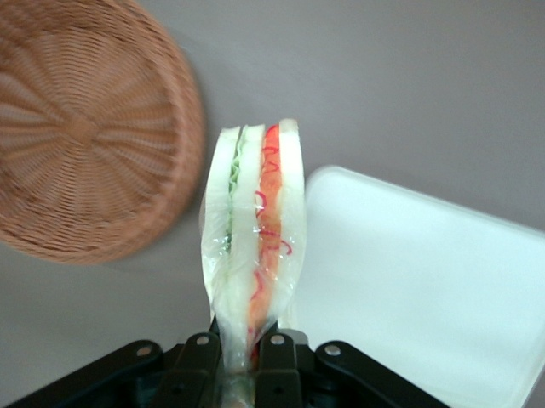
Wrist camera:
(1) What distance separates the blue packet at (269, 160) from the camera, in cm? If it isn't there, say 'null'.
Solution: null
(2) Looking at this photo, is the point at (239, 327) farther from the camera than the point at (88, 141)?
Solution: no
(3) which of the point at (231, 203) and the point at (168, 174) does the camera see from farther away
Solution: point at (168, 174)
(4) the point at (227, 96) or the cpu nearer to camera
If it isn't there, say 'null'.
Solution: null
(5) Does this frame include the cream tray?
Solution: yes
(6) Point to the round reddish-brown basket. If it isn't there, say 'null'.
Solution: (82, 128)
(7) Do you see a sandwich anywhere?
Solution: yes
